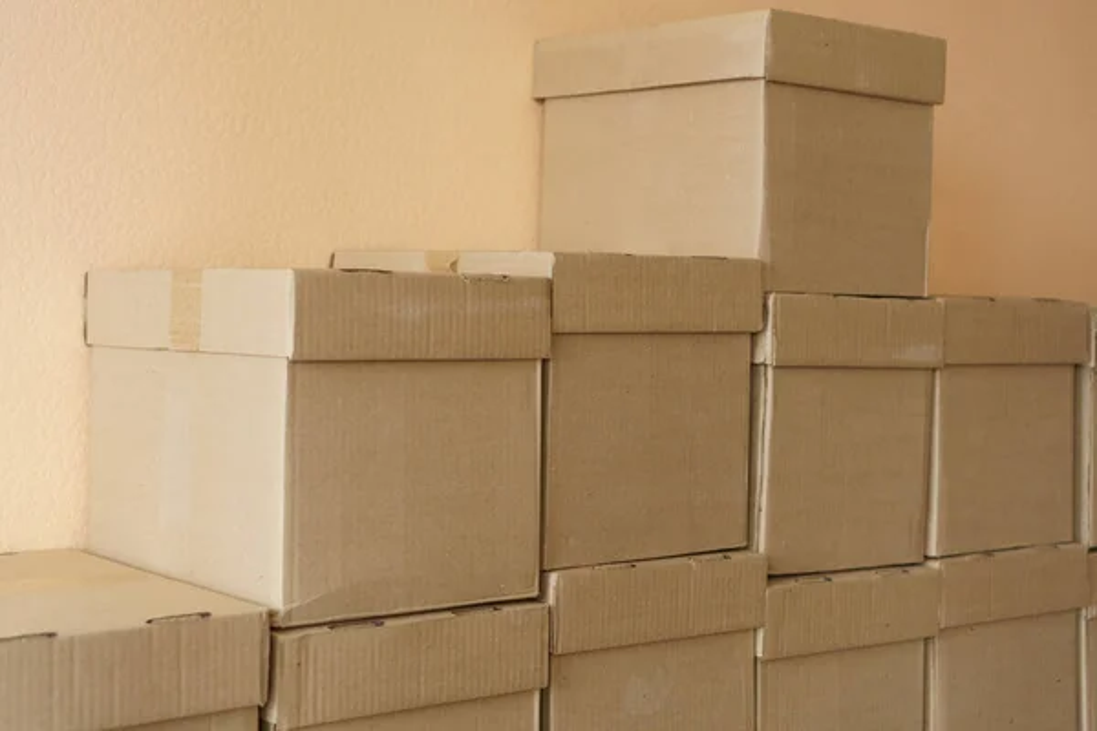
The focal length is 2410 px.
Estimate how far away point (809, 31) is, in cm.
242.2
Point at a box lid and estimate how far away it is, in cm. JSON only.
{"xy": [320, 313], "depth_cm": 203.5}
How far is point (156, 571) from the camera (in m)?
2.205
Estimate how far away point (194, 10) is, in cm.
237.1
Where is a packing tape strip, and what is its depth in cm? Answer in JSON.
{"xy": [185, 309], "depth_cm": 216.2}
